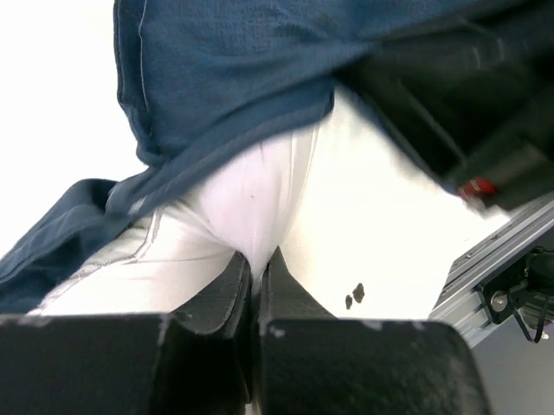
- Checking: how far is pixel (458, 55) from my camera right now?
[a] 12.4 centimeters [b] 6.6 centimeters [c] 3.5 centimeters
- a
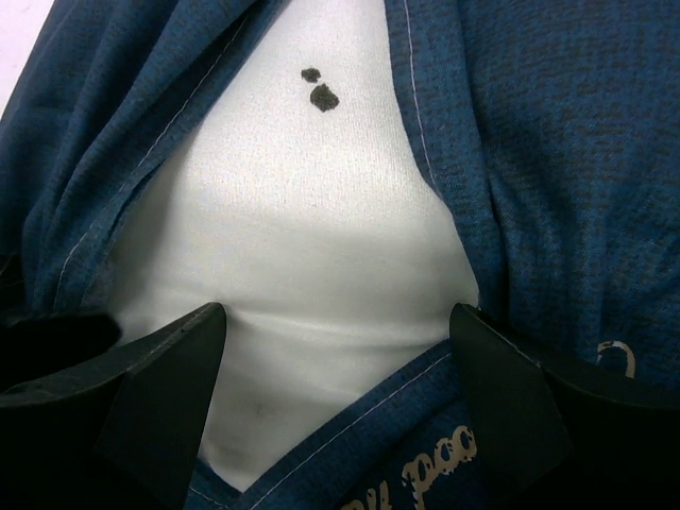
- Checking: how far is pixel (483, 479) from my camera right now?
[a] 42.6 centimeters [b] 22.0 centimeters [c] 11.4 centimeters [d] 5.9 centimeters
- c
